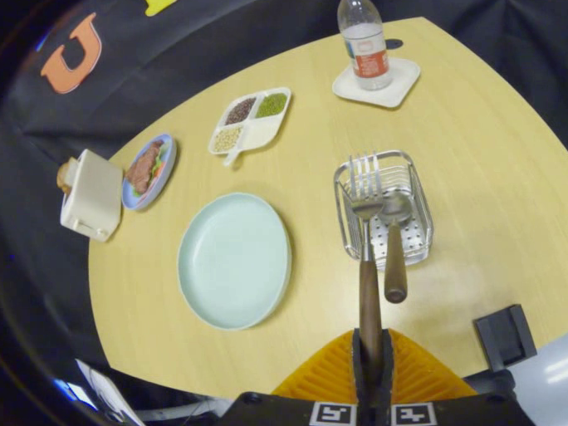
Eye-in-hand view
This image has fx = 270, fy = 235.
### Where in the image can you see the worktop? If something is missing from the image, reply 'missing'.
492,159

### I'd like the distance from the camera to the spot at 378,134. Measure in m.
0.356

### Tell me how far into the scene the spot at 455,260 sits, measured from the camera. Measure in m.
0.242

